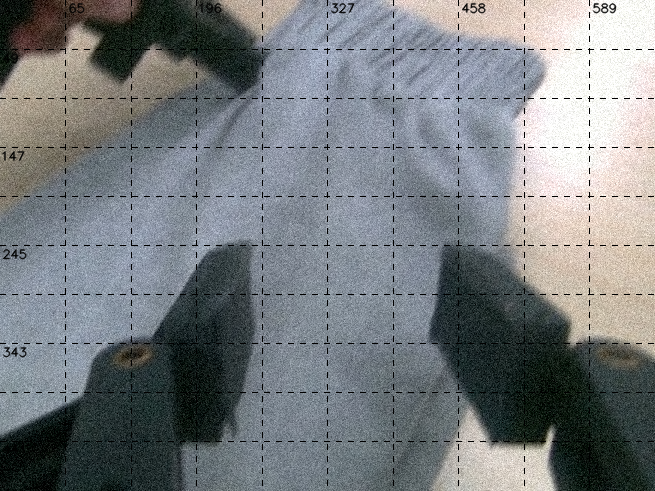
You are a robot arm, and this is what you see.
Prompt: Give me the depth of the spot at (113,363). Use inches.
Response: about 2.5 in

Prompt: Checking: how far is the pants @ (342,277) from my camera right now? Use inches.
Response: about 6.7 in

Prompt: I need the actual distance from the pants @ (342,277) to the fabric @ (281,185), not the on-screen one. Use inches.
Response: about 1.9 in

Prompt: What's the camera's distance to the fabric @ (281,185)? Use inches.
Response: about 7.3 in

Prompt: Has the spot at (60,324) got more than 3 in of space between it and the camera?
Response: yes

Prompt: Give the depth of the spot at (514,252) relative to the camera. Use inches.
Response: about 7.4 in

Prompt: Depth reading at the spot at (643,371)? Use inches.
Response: about 2.5 in

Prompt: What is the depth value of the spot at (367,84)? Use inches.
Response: about 8.3 in

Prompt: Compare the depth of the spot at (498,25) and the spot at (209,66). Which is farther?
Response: the spot at (498,25)

